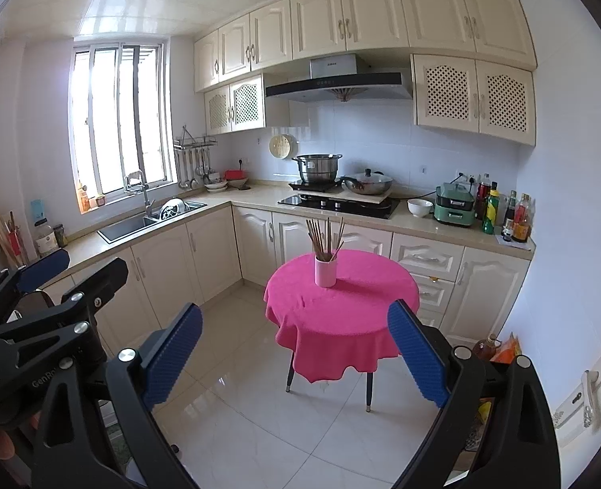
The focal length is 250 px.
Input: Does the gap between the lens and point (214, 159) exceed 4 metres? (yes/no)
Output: No.
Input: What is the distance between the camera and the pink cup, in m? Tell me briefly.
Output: The distance between the lens and the pink cup is 0.88 metres.
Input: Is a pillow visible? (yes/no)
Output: No.
